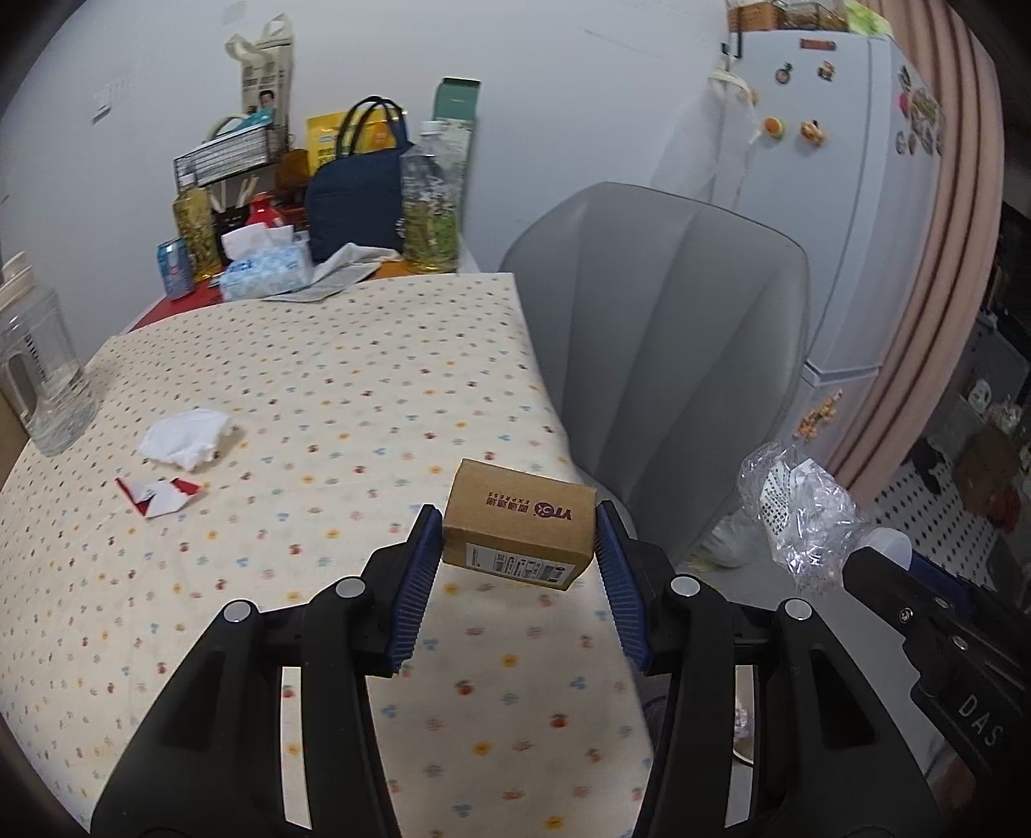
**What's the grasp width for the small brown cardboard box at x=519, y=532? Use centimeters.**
4.5 cm.

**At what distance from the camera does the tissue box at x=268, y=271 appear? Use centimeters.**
45.6 cm.

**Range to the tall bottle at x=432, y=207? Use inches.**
19.4 in.

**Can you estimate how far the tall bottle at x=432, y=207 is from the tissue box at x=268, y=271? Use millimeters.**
252 mm.

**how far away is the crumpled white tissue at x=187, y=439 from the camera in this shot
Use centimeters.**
22.8 cm.

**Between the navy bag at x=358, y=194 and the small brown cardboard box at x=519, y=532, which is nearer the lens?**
The small brown cardboard box.

